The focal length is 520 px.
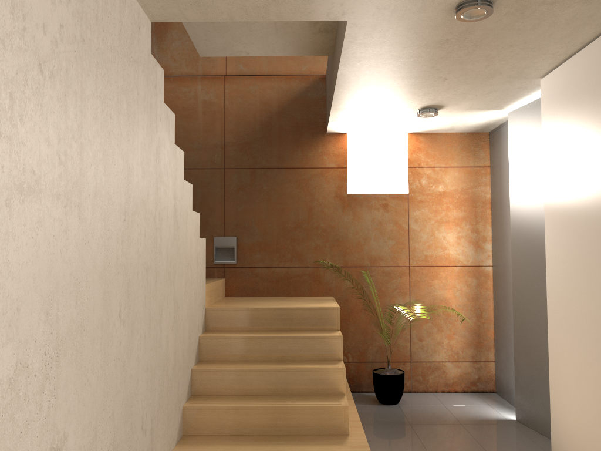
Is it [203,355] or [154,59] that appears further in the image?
[203,355]

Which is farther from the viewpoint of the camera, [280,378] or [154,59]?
[280,378]

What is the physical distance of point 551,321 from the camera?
338cm

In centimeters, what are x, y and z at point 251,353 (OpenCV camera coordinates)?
(-36, 94, 380)

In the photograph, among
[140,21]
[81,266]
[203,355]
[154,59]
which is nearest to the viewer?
[81,266]

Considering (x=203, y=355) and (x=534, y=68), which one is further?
(x=203, y=355)

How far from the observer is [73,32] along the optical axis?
1751mm

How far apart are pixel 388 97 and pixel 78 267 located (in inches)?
111

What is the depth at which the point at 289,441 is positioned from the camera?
3156mm

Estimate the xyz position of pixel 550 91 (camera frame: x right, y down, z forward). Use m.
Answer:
(1.63, -0.87, 3.38)

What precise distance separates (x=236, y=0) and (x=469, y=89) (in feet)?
6.70

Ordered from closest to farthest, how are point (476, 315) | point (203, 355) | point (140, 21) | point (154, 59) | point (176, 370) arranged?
point (140, 21)
point (154, 59)
point (176, 370)
point (203, 355)
point (476, 315)

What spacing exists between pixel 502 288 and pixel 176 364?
3.10m

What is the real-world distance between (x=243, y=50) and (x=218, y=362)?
227cm

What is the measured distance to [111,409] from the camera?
6.81 ft

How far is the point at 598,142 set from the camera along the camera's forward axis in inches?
112

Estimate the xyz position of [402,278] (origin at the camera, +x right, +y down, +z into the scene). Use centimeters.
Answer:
(100, 52, 506)

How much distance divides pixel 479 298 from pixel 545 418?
4.69ft

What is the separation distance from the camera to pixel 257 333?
12.8 ft

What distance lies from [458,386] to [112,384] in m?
3.80

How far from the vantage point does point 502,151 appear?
4792 mm

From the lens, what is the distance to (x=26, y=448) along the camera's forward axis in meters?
1.44

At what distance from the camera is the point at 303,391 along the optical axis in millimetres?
3533
